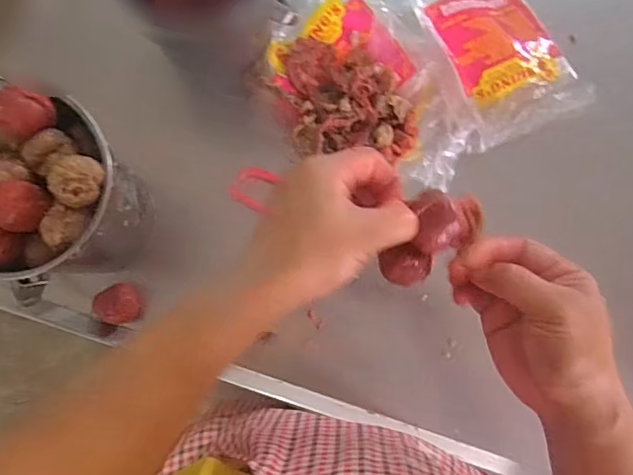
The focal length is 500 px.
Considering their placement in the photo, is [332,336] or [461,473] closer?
[461,473]

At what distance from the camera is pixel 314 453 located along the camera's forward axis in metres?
0.319

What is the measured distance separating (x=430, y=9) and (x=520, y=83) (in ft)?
0.356

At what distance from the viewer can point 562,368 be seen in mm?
275

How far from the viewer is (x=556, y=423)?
0.296 m

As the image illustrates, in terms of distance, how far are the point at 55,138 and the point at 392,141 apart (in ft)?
0.904

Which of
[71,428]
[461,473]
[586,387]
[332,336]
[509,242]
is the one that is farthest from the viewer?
[332,336]

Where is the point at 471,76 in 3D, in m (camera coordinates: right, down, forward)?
(0.144, -0.148, 0.467)

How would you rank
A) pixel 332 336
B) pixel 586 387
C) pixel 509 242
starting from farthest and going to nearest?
pixel 332 336
pixel 509 242
pixel 586 387

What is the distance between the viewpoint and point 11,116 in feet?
1.099

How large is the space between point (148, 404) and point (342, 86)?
328 millimetres

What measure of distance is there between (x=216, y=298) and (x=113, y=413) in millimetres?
77

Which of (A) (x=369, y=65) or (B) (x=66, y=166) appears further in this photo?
(A) (x=369, y=65)

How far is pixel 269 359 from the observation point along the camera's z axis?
0.452 metres

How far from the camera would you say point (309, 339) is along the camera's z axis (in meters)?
0.456

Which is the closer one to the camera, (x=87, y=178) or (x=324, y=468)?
(x=324, y=468)

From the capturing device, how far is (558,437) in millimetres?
298

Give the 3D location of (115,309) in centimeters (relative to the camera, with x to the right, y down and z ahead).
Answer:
(-17.4, 6.3, 43.3)

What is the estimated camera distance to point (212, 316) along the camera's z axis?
25.2cm

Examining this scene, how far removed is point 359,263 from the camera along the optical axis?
273 mm

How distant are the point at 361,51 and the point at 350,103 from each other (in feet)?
0.175

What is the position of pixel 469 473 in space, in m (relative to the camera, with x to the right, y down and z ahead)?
(0.119, 0.184, 0.382)

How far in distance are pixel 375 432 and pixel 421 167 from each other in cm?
23.9
